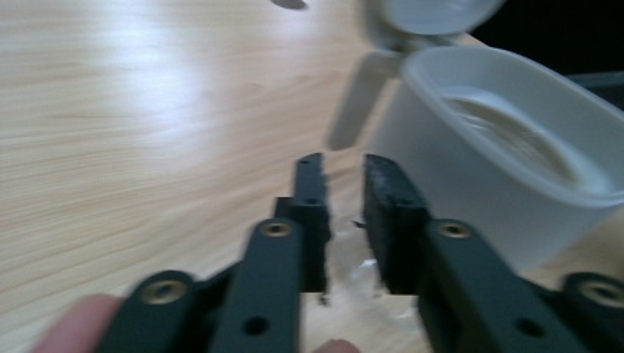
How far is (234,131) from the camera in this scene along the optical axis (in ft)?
0.714

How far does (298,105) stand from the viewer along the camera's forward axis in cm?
25.5

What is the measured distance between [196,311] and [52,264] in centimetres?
11.8

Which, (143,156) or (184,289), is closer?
(184,289)

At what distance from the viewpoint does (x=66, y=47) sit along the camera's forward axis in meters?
0.240

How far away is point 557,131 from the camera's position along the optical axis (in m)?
0.129

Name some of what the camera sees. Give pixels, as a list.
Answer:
- container (471, 177)

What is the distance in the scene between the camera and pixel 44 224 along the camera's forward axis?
146mm

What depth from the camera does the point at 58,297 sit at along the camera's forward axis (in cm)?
12.7

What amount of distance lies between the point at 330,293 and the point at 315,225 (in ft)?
0.283

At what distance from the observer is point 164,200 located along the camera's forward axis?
0.169 metres

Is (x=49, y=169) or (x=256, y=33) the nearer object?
(x=49, y=169)

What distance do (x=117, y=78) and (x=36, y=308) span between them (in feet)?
0.538

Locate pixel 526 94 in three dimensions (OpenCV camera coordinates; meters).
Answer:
(0.085, -0.033, 0.126)

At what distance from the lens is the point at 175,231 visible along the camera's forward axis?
158 millimetres

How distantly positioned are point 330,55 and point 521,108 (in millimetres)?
233

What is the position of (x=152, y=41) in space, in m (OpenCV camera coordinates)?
(-0.137, -0.116, 0.272)

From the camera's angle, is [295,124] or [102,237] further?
[295,124]
